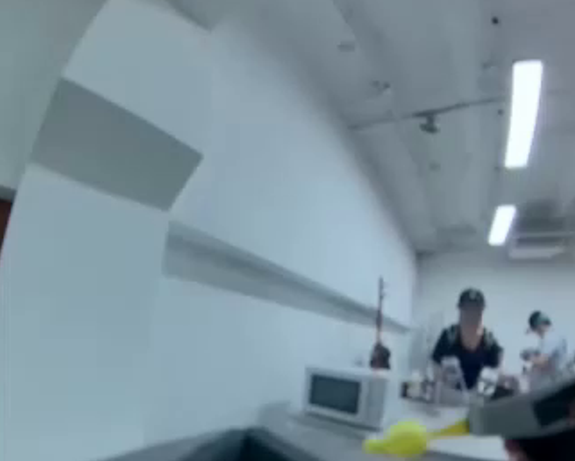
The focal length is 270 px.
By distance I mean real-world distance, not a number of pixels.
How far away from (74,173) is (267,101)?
112.7 cm

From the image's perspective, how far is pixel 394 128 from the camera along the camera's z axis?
8.646ft

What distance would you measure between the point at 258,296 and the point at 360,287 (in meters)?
1.192

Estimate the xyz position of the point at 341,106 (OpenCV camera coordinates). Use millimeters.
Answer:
(487, -1102, 2424)

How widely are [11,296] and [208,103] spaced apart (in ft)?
2.414

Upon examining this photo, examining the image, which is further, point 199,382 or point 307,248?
point 307,248

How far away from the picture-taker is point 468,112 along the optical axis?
241.1 centimetres

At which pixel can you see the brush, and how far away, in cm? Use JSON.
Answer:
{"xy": [400, 442], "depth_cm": 17.3}

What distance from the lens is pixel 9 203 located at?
50.4 cm

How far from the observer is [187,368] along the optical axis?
891mm

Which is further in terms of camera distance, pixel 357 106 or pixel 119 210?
pixel 357 106

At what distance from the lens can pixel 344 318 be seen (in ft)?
7.363

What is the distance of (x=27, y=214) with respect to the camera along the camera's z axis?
0.451 m

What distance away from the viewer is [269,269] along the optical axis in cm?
137.0

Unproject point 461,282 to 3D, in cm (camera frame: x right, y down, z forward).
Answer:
(339.1, 85.8, 487.9)

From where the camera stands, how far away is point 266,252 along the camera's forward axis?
3.915 feet

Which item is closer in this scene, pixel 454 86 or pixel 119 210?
pixel 119 210

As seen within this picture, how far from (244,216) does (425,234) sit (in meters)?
4.530
